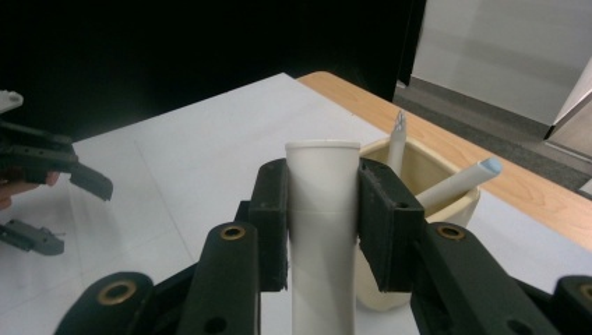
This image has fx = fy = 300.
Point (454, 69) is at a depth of 62 in.
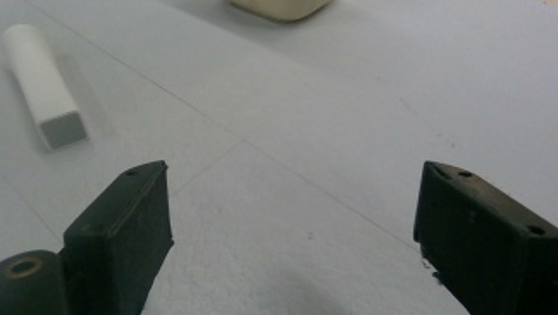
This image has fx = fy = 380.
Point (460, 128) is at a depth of 8 in.
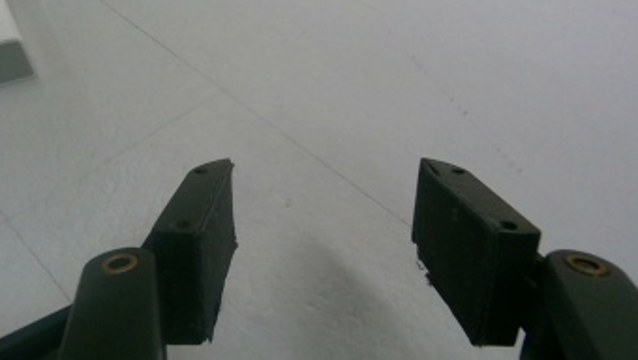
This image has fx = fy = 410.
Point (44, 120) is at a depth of 6 in.
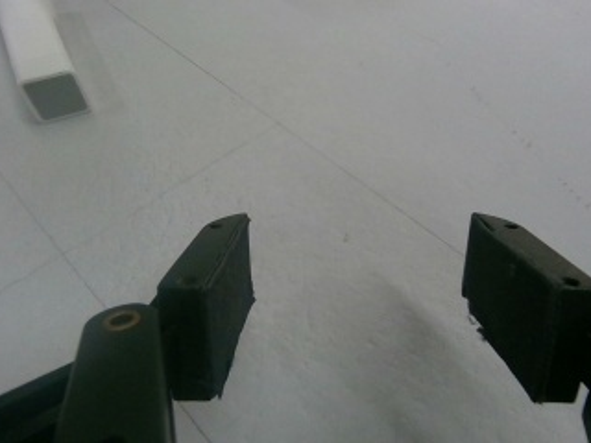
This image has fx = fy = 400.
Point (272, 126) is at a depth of 7 in.
